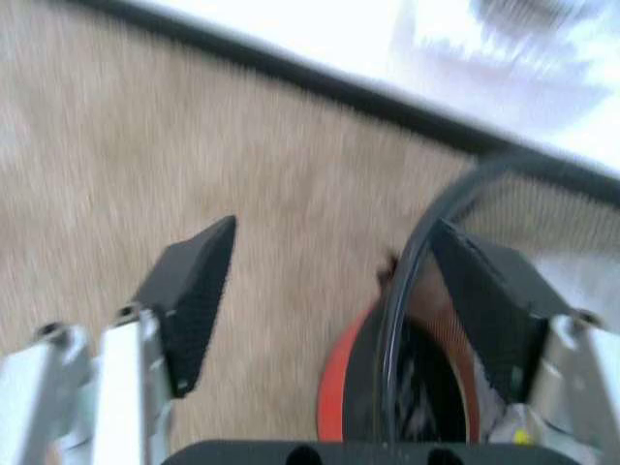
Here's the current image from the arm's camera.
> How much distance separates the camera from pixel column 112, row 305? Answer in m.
0.384
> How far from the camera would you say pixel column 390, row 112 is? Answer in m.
0.481
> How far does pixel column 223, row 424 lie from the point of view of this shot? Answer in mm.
368
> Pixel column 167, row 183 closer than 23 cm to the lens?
No
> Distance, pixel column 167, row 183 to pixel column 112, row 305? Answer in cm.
13.7
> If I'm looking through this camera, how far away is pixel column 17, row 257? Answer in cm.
38.4
